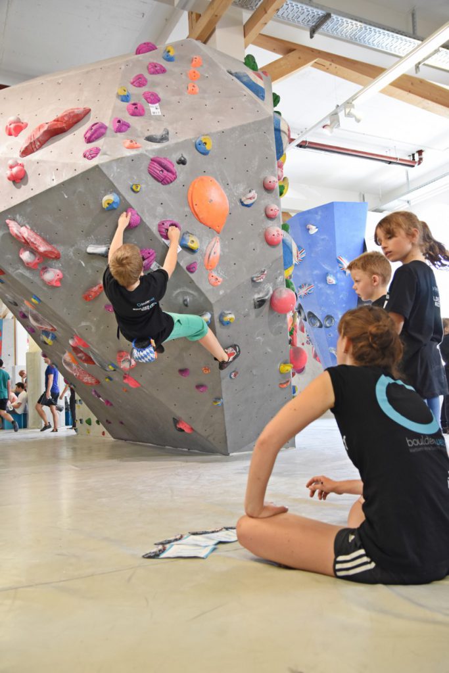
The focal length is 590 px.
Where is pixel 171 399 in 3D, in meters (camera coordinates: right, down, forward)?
(-0.41, 0.49, 4.59)

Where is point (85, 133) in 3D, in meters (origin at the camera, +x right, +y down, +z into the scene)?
(-0.85, -1.25, 3.61)

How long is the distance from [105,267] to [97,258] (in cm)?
8

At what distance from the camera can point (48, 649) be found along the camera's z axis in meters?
1.22

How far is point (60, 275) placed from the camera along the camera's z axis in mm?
3959

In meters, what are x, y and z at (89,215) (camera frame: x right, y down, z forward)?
(-0.84, -0.75, 3.64)

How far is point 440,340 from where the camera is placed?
8.34 ft

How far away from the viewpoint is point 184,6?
4.90 meters

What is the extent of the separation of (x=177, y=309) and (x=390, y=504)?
9.22 ft

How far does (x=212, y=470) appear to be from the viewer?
388 centimetres

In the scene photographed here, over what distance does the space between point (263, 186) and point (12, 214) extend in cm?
172

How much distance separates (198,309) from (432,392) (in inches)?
81.4

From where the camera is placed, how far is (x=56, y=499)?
305 centimetres

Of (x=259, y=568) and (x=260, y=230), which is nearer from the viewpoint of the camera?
(x=259, y=568)

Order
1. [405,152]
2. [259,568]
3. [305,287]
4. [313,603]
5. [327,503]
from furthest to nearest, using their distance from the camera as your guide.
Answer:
[405,152], [305,287], [327,503], [259,568], [313,603]

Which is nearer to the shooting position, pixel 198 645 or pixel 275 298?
pixel 198 645

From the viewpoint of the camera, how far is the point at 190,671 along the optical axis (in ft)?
3.61

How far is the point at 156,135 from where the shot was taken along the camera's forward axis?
12.1ft

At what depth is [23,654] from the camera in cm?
120

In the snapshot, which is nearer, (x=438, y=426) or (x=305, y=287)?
(x=438, y=426)

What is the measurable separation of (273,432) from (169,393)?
3.09 meters

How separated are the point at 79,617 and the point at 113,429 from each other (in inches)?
206

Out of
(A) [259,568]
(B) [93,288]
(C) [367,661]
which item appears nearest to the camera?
(C) [367,661]
